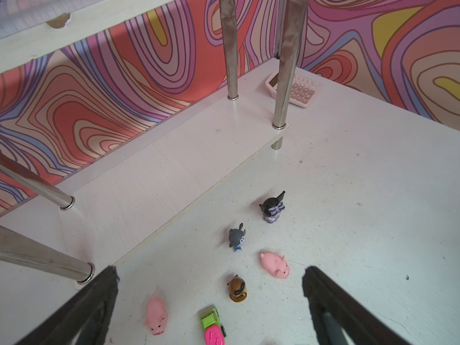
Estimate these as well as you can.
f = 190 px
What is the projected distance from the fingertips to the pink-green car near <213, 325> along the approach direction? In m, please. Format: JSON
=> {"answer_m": 0.091}
